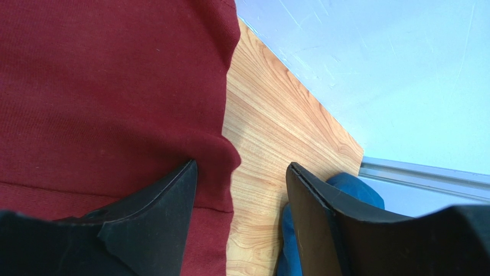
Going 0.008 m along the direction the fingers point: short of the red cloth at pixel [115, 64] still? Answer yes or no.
yes
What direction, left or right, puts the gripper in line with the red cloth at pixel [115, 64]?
left
